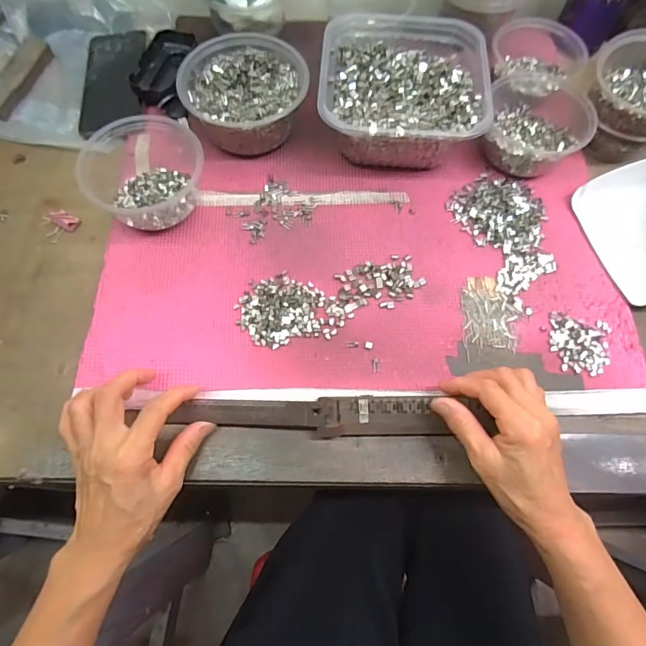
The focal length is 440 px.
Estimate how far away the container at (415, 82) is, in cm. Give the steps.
Endpoints: (317, 91), (491, 91)
Real size: about 19.4 cm
Apparent size = 491 - 317 = 174 px
Depth = focal length * real size / apparent size = 440 * 19.4 / 174 = 49.1 cm
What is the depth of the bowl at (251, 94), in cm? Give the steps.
Endpoints: (176, 88), (309, 88)
Real size: about 14.7 cm
Apparent size = 309 - 176 = 133 px
Depth = focal length * real size / apparent size = 440 * 14.7 / 133 = 48.6 cm
